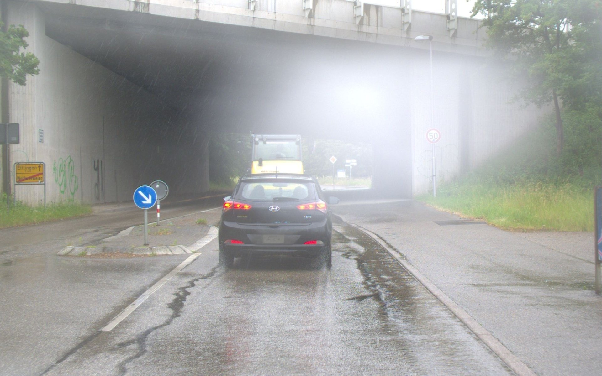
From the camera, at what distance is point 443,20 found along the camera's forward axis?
46.9m

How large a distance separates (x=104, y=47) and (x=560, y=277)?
3466 centimetres

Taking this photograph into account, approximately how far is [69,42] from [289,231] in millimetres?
30457

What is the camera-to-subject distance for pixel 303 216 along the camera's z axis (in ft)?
51.3

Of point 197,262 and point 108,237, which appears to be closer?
point 197,262

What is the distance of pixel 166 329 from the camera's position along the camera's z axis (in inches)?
756

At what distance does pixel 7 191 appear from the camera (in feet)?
123

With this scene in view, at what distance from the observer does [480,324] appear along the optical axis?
34.3ft

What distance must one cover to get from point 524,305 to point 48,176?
25210 millimetres

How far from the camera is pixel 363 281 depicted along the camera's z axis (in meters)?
14.7

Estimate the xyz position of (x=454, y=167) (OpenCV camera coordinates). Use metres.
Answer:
(6.96, -0.74, 48.18)

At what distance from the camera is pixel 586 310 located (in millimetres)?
11676

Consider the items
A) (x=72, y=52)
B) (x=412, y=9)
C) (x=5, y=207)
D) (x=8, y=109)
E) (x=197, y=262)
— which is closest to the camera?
(x=197, y=262)

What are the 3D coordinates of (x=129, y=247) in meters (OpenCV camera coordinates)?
(-2.99, 1.11, 18.97)

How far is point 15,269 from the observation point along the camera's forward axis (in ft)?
113

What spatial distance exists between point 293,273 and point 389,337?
5.84m

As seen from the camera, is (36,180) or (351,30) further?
(351,30)

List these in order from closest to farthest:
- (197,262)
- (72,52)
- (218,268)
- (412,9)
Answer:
(218,268), (197,262), (72,52), (412,9)

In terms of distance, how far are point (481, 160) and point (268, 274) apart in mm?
34517

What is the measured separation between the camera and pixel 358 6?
4452 cm

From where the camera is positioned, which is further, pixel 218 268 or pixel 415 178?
pixel 415 178

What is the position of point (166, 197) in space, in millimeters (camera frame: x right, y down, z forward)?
(-2383, 244, 19275)

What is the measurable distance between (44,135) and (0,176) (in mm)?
2149
